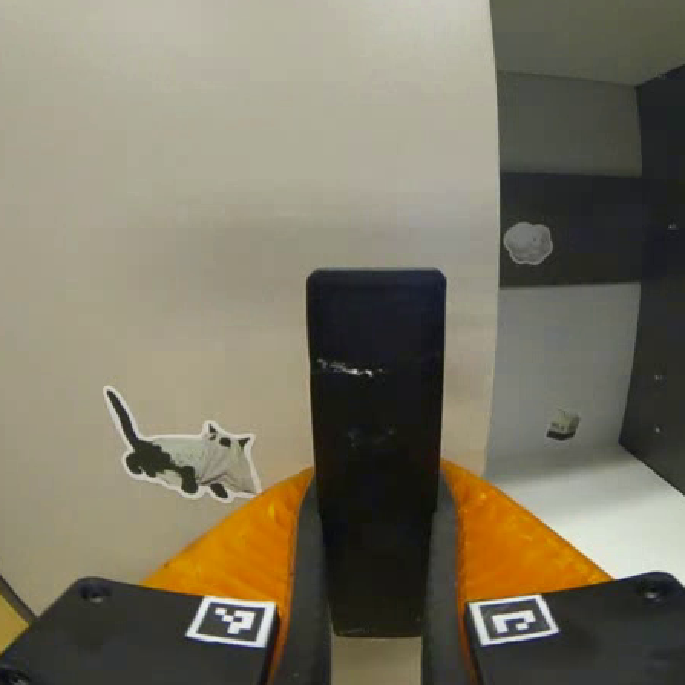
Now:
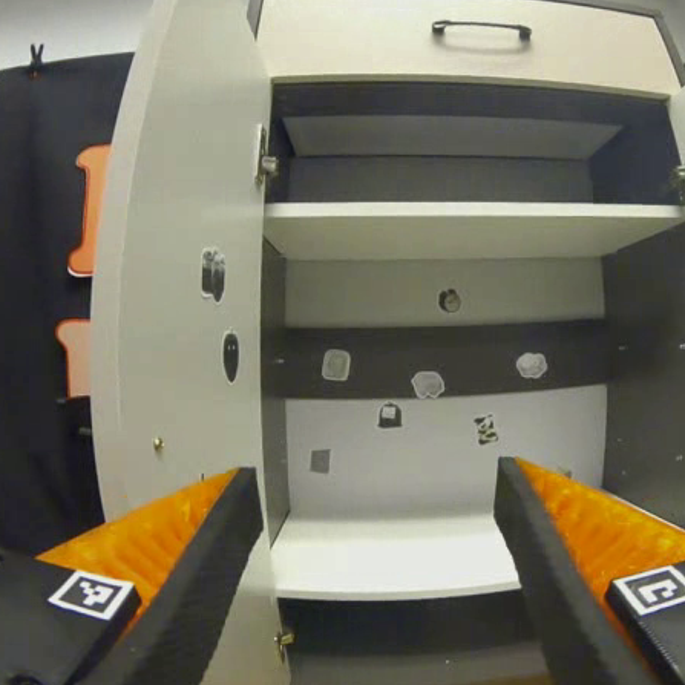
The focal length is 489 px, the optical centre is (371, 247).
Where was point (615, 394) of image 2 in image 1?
[653, 303]
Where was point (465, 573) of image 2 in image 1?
hidden
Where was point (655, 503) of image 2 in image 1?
out of view
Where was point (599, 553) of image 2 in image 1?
on the gripper
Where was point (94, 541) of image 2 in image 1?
on the gripper
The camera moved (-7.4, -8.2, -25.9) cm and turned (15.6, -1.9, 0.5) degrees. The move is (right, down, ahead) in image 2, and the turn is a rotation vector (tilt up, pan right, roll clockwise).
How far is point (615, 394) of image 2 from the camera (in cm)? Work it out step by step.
In image 1: (653, 303)
Lens distortion: too large to triangulate
Depth by eye ≈ 63.6 cm
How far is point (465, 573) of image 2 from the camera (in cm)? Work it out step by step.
In image 1: hidden, so can't triangulate
Depth by eye ≈ 40.9 cm
